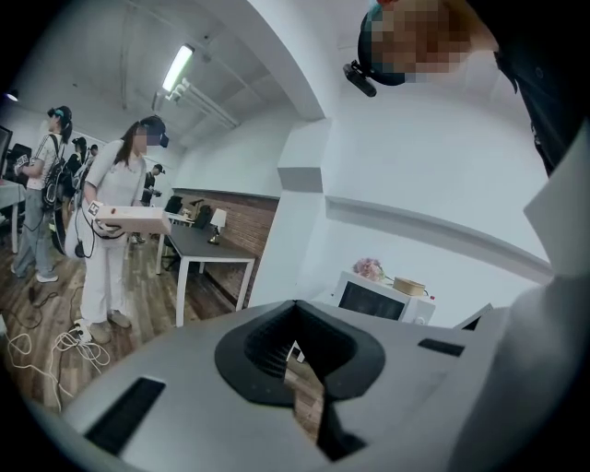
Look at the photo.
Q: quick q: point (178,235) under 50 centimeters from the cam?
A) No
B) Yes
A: A
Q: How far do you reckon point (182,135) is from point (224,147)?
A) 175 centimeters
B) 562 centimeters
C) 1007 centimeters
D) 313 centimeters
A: D
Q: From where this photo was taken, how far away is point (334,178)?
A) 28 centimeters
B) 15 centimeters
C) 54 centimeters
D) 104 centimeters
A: D
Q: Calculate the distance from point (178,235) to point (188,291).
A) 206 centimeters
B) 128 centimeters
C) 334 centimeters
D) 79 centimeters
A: D
